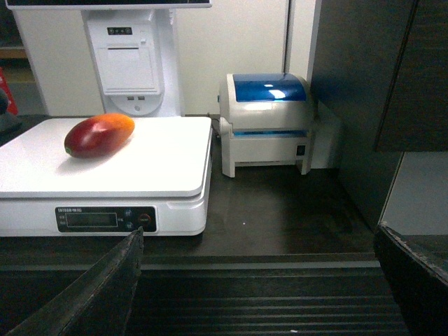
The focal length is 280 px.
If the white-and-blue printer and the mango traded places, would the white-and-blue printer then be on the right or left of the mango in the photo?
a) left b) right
a
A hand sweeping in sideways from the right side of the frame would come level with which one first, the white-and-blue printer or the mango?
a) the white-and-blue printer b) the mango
a
